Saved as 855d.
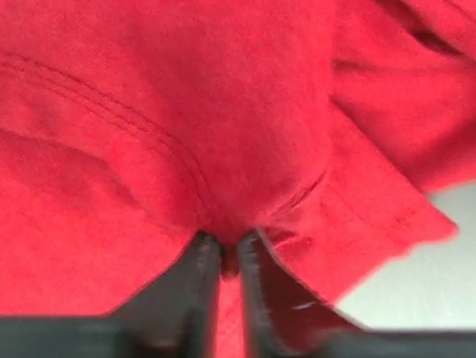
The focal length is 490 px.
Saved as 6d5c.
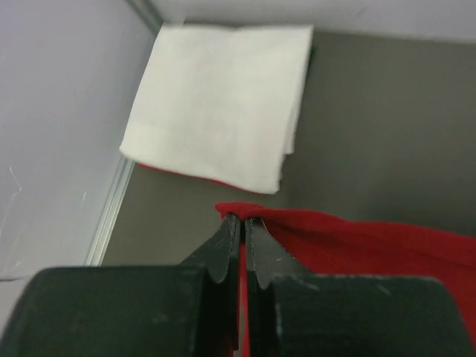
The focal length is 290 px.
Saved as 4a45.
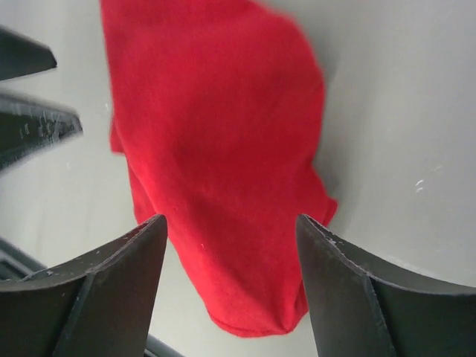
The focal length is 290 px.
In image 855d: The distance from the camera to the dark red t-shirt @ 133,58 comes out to 11.6 cm.
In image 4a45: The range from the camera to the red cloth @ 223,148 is 20.2 cm.
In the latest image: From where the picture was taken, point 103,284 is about 7.6 cm away.
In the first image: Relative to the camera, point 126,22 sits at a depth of 11.2 cm.
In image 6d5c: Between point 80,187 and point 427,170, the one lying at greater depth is point 80,187.
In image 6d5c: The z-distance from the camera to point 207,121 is 40.6 cm.
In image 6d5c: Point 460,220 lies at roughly 32.6 cm from the camera.
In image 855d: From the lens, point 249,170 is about 12.8 cm away.
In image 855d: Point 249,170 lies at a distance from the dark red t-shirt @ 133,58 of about 4.0 cm.
